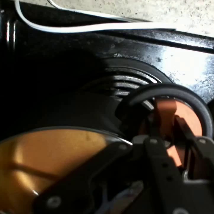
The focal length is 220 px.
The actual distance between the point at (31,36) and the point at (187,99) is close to 23cm.
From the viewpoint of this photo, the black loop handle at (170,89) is 17cm away.
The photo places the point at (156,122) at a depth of 16cm.
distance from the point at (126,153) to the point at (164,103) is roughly 6cm
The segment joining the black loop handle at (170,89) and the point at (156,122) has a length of 3cm.
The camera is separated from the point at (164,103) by 16cm.
